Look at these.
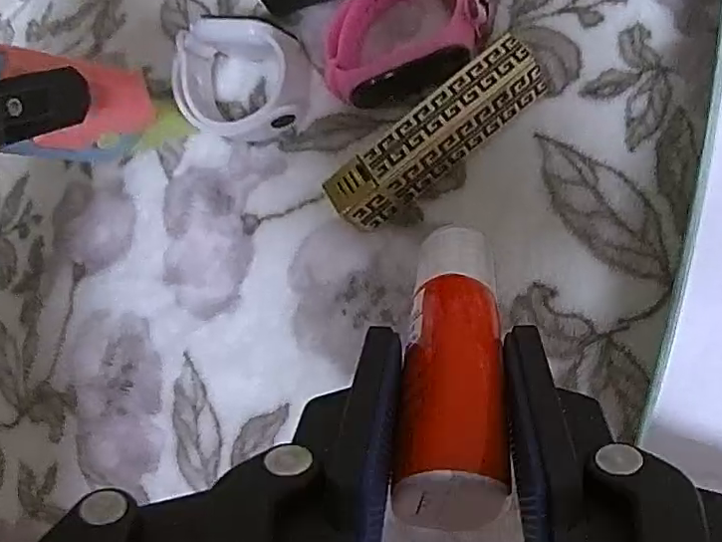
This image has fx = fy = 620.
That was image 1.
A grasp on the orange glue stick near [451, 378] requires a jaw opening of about 18 mm.
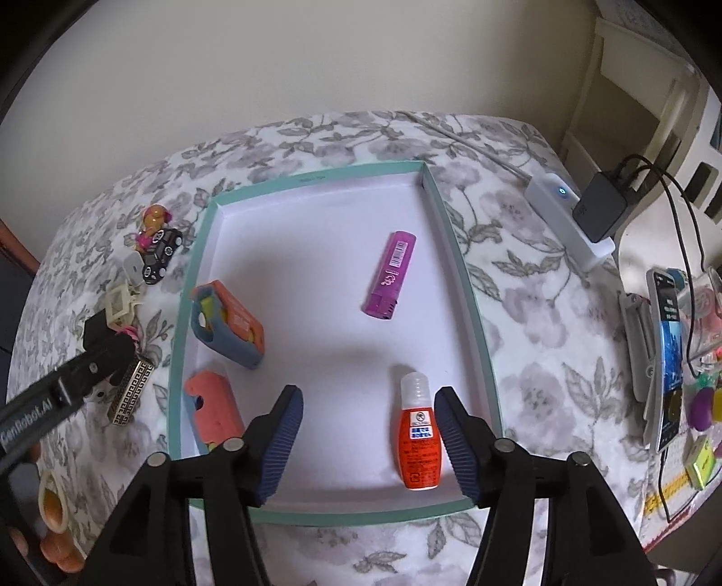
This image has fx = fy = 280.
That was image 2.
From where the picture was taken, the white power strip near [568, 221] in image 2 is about 211 mm away.
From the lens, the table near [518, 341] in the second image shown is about 195 mm away.
